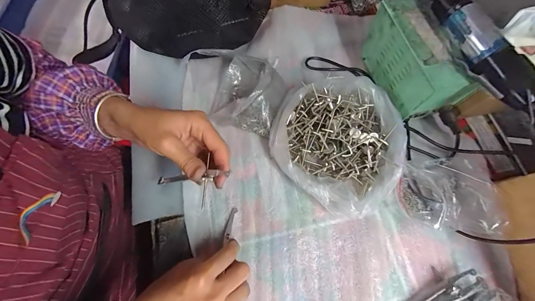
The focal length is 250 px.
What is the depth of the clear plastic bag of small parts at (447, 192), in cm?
32.6
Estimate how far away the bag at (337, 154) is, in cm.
34.9
